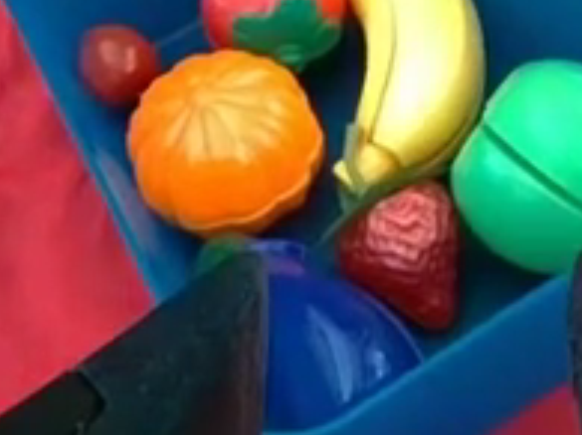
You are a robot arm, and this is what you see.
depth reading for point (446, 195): 231 mm
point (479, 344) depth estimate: 173 mm
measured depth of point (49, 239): 287 mm
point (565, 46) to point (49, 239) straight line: 156 mm
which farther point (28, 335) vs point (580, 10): Point (28, 335)
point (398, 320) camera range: 236 mm
